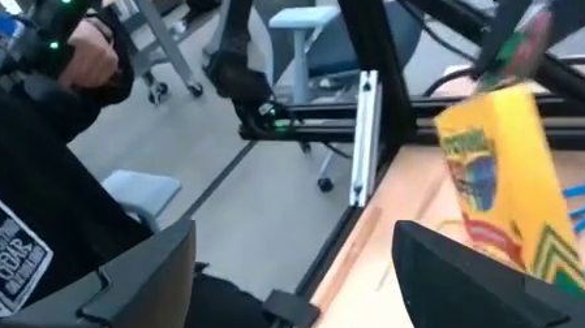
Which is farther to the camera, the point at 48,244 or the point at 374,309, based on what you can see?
the point at 48,244

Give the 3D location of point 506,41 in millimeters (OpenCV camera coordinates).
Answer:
(74, -43, 154)

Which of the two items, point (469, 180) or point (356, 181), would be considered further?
point (356, 181)

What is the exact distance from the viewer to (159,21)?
3.304 metres

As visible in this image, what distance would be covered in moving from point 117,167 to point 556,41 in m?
3.232

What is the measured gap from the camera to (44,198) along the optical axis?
697mm

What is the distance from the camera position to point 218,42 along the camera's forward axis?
1.986 ft

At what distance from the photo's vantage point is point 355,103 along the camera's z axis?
0.635 metres

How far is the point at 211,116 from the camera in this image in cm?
314.7

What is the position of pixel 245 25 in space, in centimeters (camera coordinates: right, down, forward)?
(-6.8, -19.8, 60.0)

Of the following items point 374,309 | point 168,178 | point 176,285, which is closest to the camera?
point 176,285

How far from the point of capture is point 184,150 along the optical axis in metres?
2.848

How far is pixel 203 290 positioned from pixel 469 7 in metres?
0.633

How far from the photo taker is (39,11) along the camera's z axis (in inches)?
15.47

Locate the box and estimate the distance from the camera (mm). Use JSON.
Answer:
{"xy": [504, 182], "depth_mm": 123}

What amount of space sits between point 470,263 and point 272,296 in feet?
1.180

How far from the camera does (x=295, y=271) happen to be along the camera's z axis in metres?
1.627

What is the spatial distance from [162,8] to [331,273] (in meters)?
3.716
